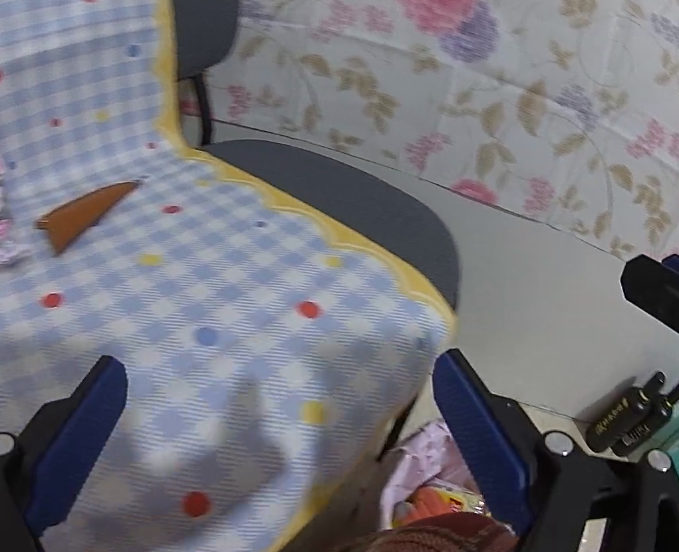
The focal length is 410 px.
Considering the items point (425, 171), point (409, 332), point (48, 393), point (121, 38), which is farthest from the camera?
point (425, 171)

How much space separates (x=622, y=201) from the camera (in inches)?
20.94

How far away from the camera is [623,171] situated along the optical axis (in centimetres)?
50.6

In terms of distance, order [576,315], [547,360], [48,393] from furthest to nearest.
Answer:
[547,360] > [576,315] > [48,393]

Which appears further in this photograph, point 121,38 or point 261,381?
point 121,38

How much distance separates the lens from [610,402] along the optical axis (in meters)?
0.771

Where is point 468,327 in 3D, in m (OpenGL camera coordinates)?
(0.251, -0.100, -0.762)

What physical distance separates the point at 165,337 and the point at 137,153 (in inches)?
11.46

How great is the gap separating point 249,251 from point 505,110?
427 mm

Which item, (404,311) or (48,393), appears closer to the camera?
(48,393)

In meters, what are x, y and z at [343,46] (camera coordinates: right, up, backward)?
(0.015, 0.328, -0.524)

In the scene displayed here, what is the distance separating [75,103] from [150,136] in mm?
109

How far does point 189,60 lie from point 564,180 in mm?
551

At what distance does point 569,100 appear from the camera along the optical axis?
0.477m

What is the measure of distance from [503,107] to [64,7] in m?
0.560

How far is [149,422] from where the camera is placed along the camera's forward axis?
0.185 meters

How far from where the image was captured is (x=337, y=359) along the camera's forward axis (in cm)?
25.3

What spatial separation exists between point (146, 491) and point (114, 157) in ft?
1.237

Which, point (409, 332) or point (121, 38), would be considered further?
point (121, 38)

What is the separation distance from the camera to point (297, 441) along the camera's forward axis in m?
0.212

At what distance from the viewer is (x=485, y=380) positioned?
0.830 m

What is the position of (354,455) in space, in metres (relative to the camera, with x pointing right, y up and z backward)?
(0.012, -0.113, -0.243)

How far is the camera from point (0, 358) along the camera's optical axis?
17.4cm
